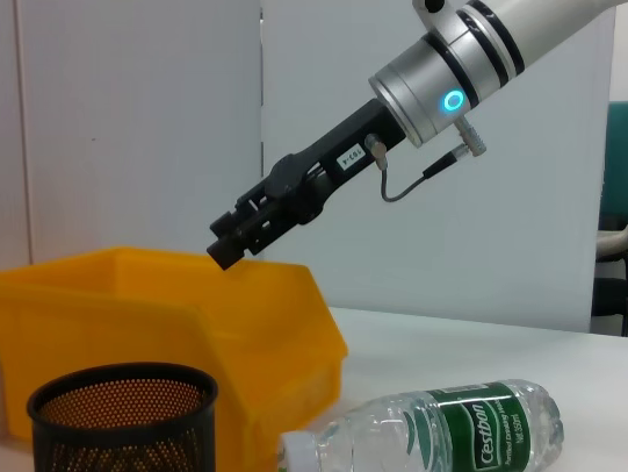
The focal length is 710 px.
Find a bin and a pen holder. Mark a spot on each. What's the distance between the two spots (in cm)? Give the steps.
Bin: at (194, 329), depth ≈ 39.9 cm
Pen holder: at (125, 457), depth ≈ 28.6 cm
Offset in the image plane ≈ 3.9 cm
Depth offset = 39.9 - 28.6 = 11.3 cm
Distance = sqrt(offset in the image plane^2 + depth offset^2) = sqrt(3.9^2 + 11.3^2) = 12.0 cm
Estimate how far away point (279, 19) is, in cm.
82.3
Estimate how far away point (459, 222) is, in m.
0.805
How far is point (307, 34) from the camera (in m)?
0.817
